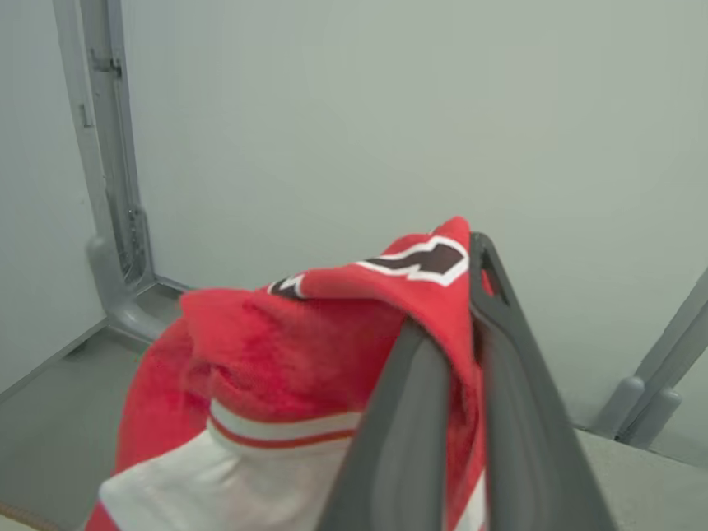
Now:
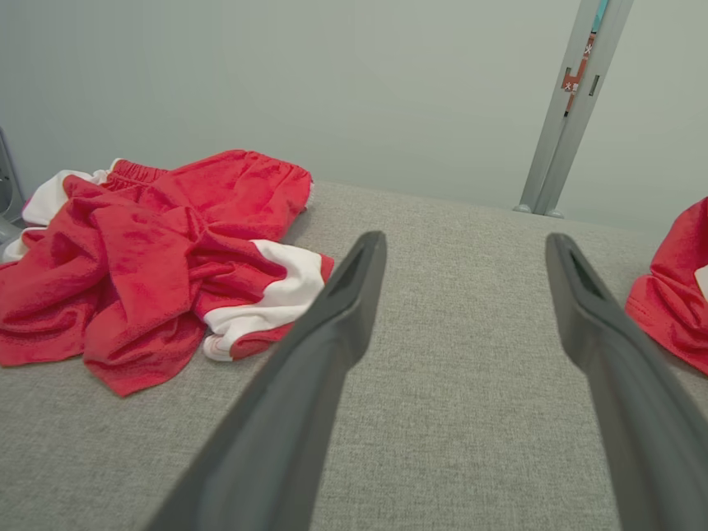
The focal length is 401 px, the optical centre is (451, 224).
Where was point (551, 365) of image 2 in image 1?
out of view
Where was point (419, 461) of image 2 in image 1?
out of view
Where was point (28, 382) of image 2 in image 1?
out of view
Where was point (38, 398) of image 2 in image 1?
out of view
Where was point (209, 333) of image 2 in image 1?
out of view
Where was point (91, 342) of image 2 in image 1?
out of view
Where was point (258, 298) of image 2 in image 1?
out of view
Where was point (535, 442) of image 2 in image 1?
out of view
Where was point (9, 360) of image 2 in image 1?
out of view
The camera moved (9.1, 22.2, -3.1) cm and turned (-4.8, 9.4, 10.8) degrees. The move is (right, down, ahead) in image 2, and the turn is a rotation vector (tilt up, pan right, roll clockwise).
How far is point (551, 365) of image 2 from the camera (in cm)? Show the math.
Match in image 1: out of view, so can't triangulate
Depth by eye ≈ 25.8 cm
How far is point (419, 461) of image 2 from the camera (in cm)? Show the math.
Match in image 1: out of view, so can't triangulate
Depth by eye ≈ 19.5 cm
